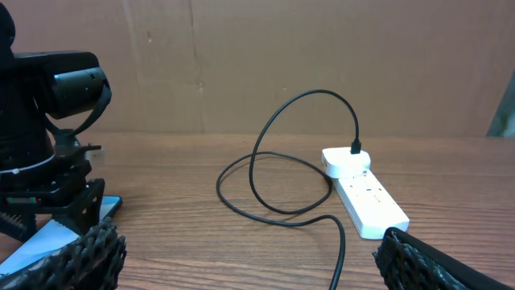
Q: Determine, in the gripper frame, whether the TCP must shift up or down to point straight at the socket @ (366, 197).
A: Move the gripper down.
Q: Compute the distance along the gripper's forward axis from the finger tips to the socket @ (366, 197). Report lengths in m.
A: 0.229 metres more.
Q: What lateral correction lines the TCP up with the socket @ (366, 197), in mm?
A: For the socket @ (366, 197): 153 millimetres right.
